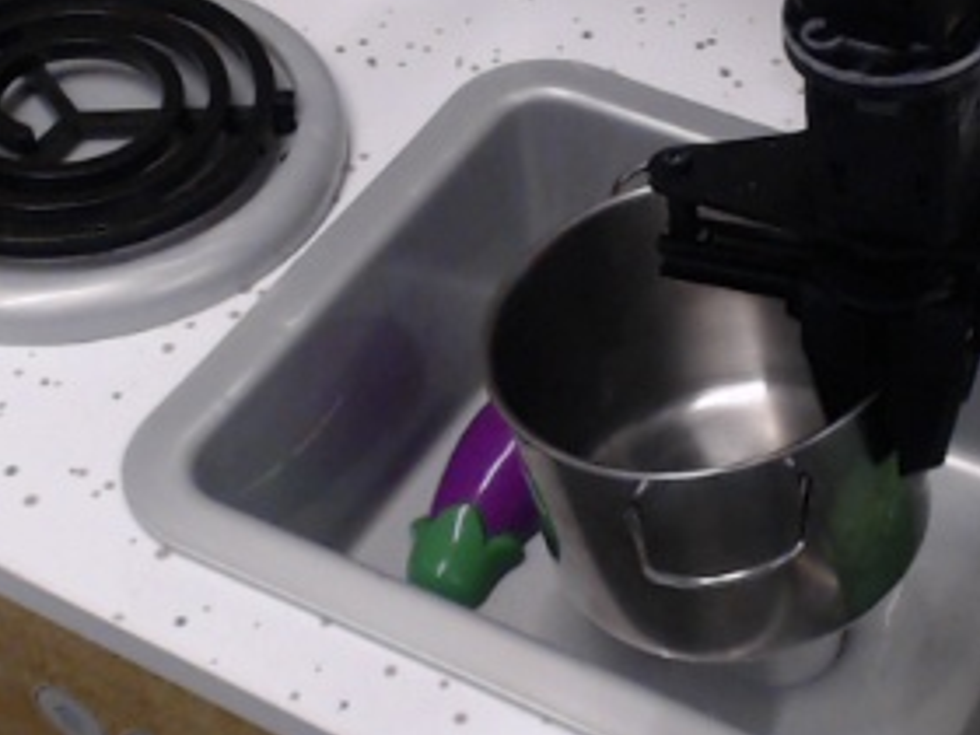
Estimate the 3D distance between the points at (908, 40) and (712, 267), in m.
0.086
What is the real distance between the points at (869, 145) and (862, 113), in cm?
0.7
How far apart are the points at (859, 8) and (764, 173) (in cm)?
5.9
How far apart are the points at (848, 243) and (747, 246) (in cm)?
3.1
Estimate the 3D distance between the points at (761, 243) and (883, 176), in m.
0.045
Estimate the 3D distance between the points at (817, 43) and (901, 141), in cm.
2.5
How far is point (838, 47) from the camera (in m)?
0.373
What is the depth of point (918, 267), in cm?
42.2
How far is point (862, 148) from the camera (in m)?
0.389
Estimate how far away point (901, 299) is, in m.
0.423
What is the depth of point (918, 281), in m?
0.420
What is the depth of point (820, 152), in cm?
39.3
